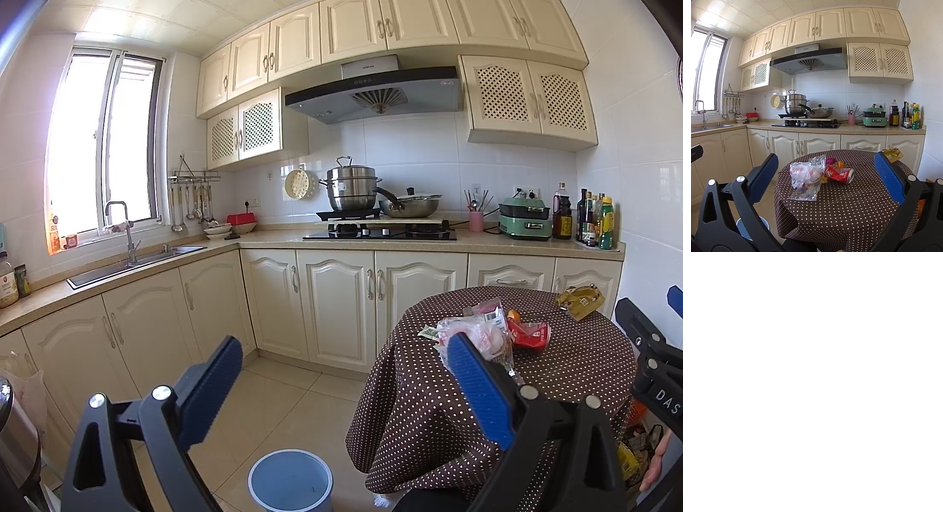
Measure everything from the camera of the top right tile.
Q: So how far is the round tabletop seen at column 845, row 209 from the orange scrap seen at column 841, row 164?
A. 8 cm
B. 22 cm
C. 13 cm
D. 38 cm
A: B.
Q: What's the z-distance of the orange scrap seen at column 841, row 164 from the camera?
A. 97 cm
B. 203 cm
C. 47 cm
A: C.
Q: How far into the scene is the round tabletop seen at column 845, row 209, counting from the camera?
A. 8 cm
B. 4 cm
C. 25 cm
D. 14 cm
A: C.
Q: Check whether the distance from the camera to the dented red can seen at column 840, row 173 is below 30 cm.
A. No
B. Yes
A: A.
